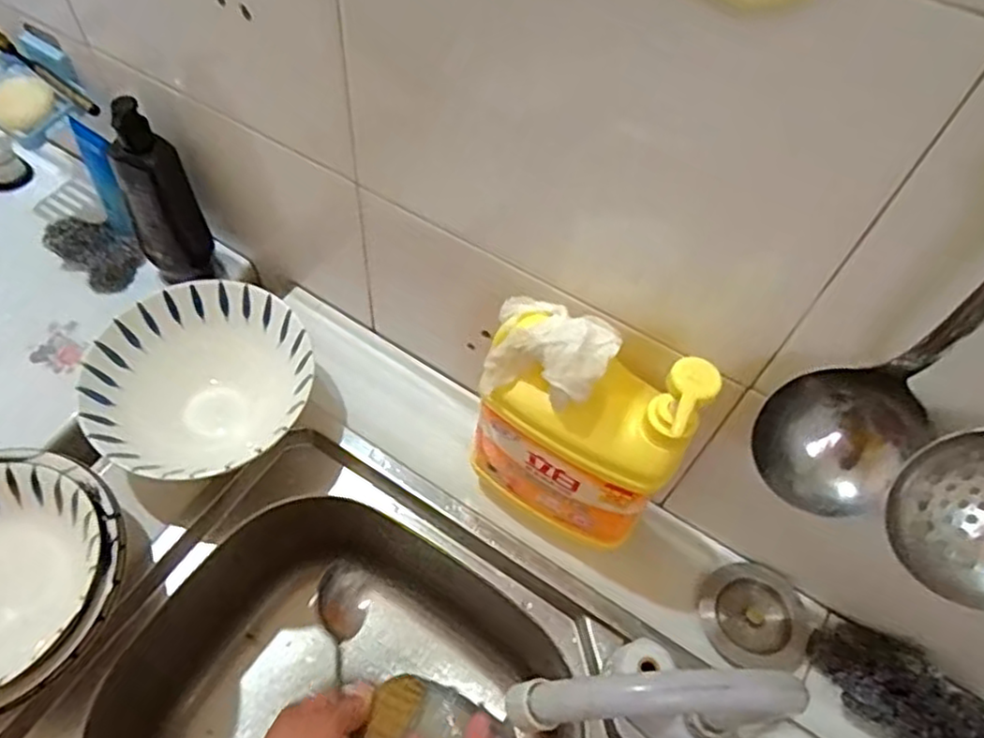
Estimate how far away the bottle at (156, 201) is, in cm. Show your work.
Edge pixels: (116, 97), (192, 280)
Real size ≈ 20.2 cm
Size in the image = √((192 − 116)² + (280 − 97)²) = 198 px
Focal length ≈ 690 px
Depth = focal length × real size ÷ size in the image = 690 × 20.2 ÷ 198 = 70.4 cm
